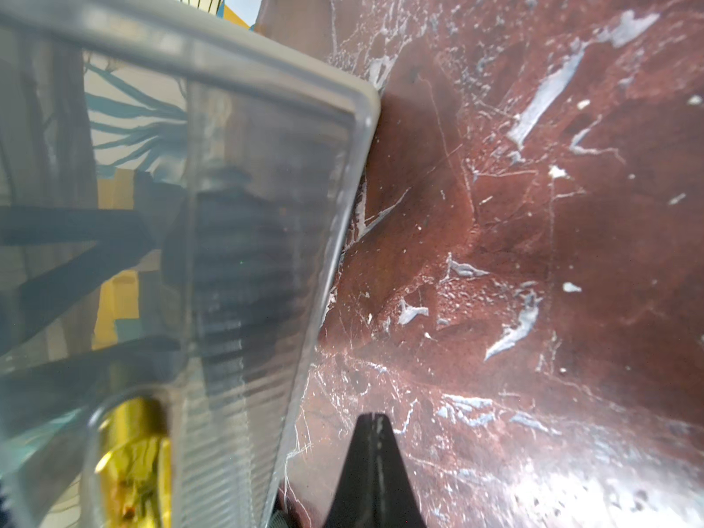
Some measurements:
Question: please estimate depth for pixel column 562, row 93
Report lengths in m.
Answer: Around 0.104 m.

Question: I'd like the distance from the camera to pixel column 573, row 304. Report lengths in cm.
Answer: I'd say 10.3 cm.

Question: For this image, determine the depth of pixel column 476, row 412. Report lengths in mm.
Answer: Roughly 138 mm from the viewpoint.

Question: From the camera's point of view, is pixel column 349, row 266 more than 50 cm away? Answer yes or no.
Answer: No

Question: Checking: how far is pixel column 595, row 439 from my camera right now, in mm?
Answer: 99 mm, roughly.

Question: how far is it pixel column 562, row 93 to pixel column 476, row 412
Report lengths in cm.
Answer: That's roughly 13.0 cm.

